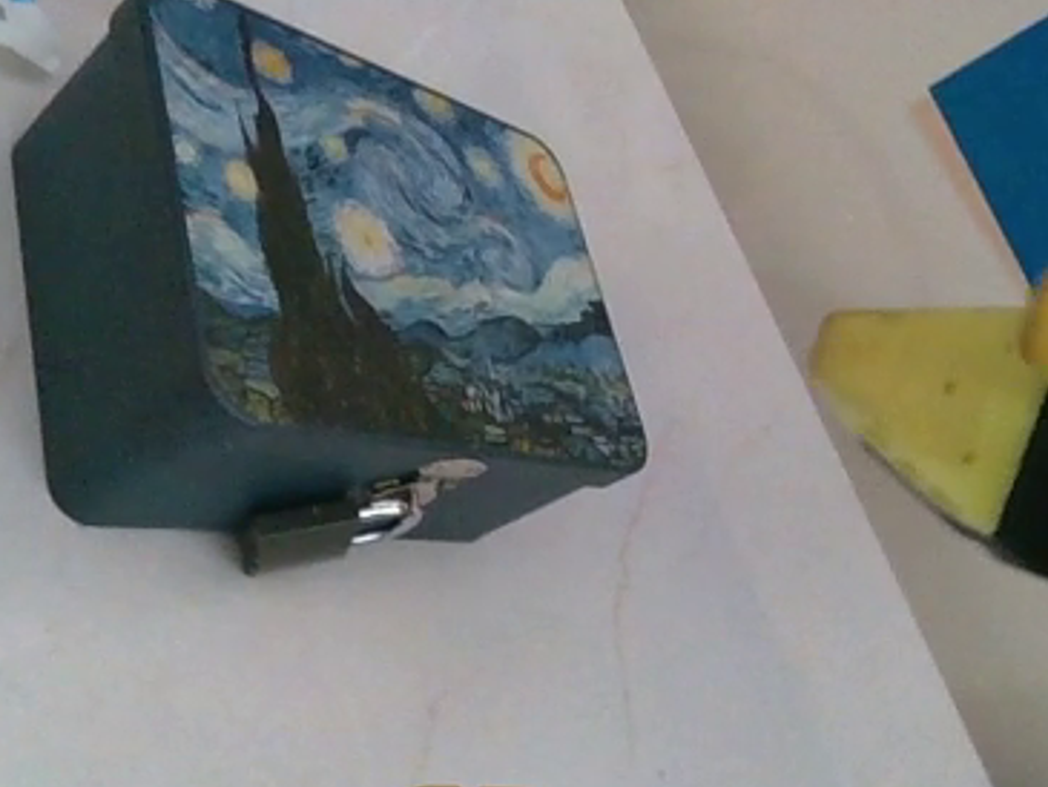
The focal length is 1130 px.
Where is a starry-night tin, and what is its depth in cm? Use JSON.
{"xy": [340, 262], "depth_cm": 29.3}
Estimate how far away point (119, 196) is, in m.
0.28
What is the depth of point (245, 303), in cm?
26.2
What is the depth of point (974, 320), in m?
0.26
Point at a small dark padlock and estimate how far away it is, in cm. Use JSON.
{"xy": [323, 527], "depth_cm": 30.7}
